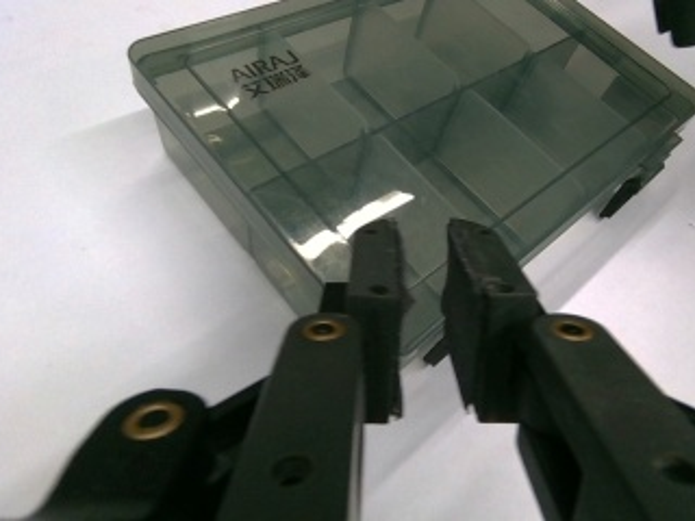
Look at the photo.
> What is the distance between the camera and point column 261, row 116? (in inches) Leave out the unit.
6.1
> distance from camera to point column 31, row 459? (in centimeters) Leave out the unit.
13.7
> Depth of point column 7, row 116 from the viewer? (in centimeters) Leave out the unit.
19.5
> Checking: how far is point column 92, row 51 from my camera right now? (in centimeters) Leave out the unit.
22.0
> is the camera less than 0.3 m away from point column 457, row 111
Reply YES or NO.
YES.
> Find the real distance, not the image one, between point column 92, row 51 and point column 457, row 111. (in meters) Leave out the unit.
0.164
